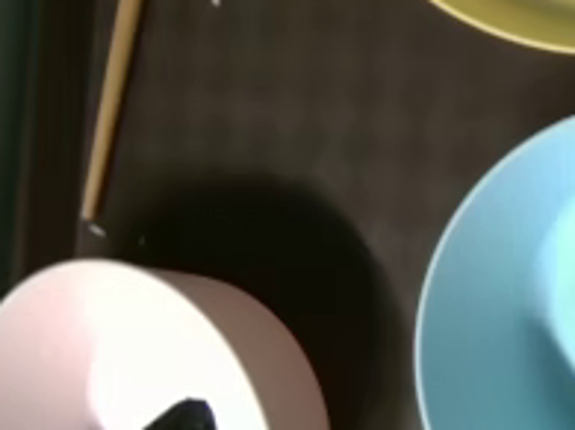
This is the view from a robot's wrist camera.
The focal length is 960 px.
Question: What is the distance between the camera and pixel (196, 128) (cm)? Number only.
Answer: 31.8

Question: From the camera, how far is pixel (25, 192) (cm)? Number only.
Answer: 35.4

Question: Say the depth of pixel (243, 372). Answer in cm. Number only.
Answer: 25.4

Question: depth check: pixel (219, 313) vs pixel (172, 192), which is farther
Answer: pixel (172, 192)

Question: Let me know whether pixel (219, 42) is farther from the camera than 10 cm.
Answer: Yes

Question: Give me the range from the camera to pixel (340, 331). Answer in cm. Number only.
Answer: 29.3

